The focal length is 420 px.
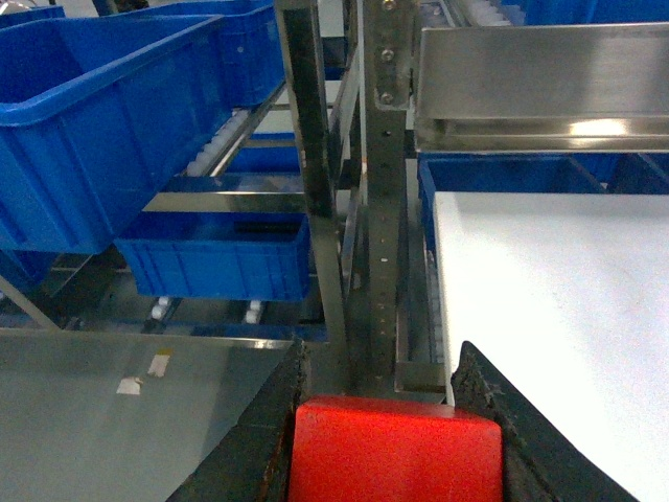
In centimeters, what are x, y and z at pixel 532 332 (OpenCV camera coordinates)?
(15.9, 6.0, 35.4)

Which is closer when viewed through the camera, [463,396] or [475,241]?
[463,396]

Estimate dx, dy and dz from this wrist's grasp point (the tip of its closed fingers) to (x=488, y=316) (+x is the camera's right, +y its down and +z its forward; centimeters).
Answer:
(11.7, 2.5, 26.4)

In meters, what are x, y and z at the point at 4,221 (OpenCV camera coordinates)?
(-0.364, -0.044, 0.446)

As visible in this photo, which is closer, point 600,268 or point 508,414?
point 508,414

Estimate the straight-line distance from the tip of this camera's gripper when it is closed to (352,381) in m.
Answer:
1.001

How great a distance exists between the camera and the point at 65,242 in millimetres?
453

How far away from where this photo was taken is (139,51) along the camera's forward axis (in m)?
0.508

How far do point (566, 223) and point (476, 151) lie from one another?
12.9cm

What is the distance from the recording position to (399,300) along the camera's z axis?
85.7cm

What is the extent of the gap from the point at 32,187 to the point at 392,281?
0.551 m

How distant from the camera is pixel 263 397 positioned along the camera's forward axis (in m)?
0.073

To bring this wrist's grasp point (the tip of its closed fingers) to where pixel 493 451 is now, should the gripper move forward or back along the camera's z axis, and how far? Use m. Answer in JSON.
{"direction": "back", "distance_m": 0.026}

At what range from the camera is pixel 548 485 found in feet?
0.209

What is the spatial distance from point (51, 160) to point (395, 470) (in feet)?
1.500

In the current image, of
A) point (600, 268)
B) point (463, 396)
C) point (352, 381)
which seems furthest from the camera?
point (352, 381)

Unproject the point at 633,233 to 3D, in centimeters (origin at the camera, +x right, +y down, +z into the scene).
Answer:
(29.2, -2.8, 42.0)

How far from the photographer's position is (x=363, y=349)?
3.819ft

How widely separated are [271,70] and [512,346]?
0.812 meters

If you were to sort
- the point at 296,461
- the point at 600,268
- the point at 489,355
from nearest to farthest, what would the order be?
the point at 296,461, the point at 489,355, the point at 600,268

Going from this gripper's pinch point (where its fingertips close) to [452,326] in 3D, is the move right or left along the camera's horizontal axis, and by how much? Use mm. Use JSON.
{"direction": "right", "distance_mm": 83}

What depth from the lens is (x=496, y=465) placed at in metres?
0.075

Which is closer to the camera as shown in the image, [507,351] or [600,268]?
[507,351]

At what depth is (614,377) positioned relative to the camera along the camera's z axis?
324 mm

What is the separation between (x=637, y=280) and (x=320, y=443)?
1.363 ft

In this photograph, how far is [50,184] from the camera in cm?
41.5

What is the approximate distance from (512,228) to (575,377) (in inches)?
6.45
